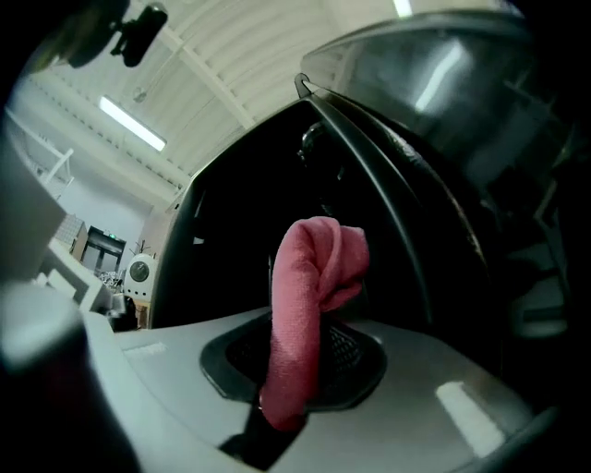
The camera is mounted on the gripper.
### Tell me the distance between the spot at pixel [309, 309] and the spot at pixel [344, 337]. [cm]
Estimated: 2.9 cm.

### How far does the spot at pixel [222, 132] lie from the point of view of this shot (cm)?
Around 160.5 cm.

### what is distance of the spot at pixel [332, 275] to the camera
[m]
Roughly 0.090 m.

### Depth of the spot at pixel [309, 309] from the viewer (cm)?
The depth is 7.5 cm.

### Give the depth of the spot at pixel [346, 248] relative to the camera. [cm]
Estimated at 10.1 cm.

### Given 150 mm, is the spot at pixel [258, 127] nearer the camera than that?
No.

